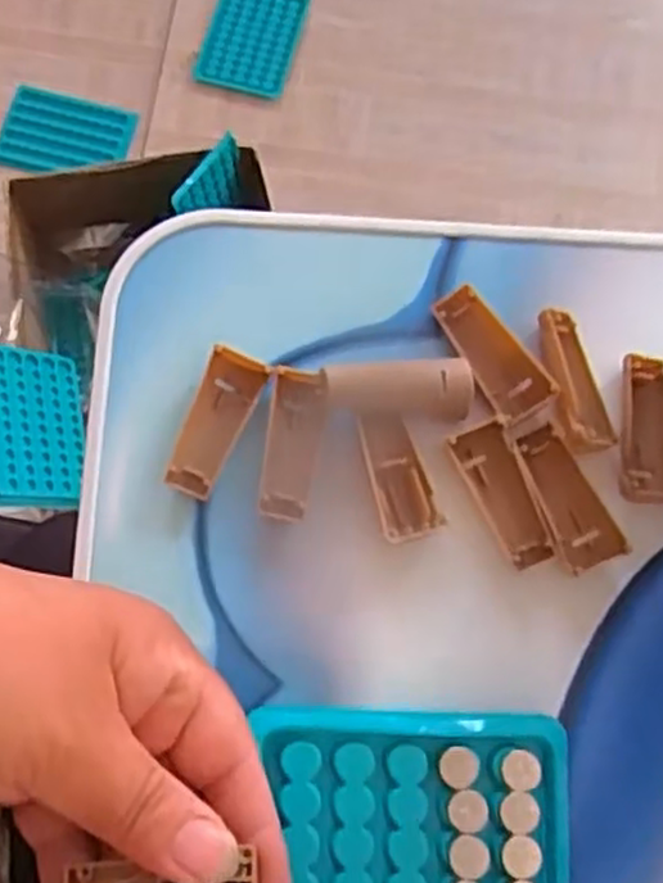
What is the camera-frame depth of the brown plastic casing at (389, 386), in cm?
30.1
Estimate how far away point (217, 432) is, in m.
0.290
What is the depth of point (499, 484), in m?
0.290
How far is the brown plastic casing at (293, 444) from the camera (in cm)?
29.5
